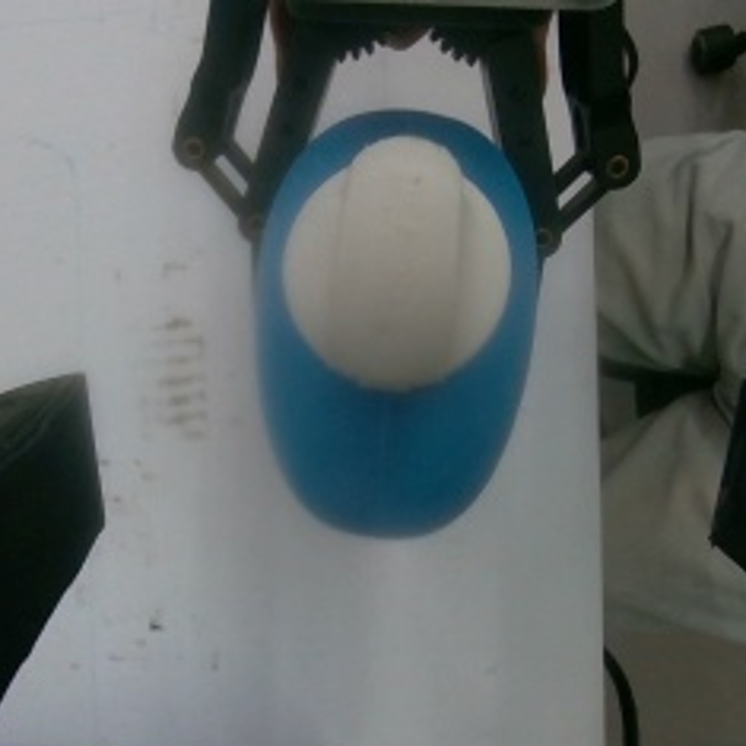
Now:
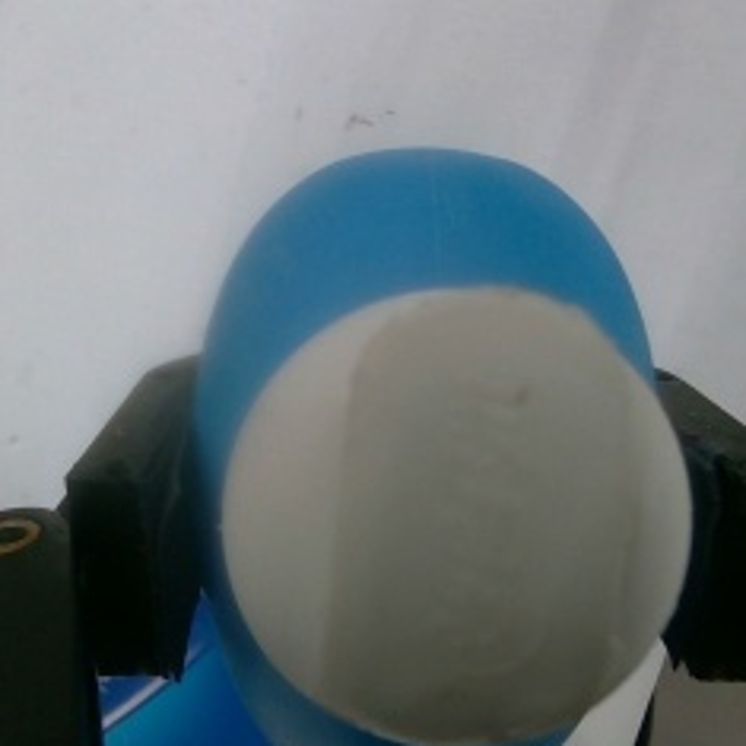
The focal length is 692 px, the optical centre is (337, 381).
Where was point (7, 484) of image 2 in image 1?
out of view
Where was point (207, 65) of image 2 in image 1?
[24, 253]
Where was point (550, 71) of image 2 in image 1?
hidden
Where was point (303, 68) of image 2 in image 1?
[111, 234]
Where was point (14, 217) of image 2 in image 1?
out of view
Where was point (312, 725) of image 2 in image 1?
on the gripper
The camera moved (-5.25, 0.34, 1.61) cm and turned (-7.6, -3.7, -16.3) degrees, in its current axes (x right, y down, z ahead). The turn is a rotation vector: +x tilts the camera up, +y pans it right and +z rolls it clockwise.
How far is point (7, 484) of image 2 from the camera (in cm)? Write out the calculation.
Match in image 1: out of view, so can't triangulate
Depth ≈ 44.6 cm
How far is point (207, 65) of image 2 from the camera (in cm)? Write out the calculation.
Match in image 1: (24, 253)
Lens distortion: small
Corrected for the turn = (24, 253) rotated by (7.6, 3.7, 16.3) degrees = (126, 82)
Parallax in x = 126 - 207 = -81 px
Pixels from centre = 126 - 337 = -211 px
Depth = (focal length · move right - pixels from centre · move ahead) / parallax = (692 · (-5.25) - (-211) · 1.61) / (-81) = (-3633 - (-339.71)) / (-81) = -3293.29 / (-81) = 40.7 cm
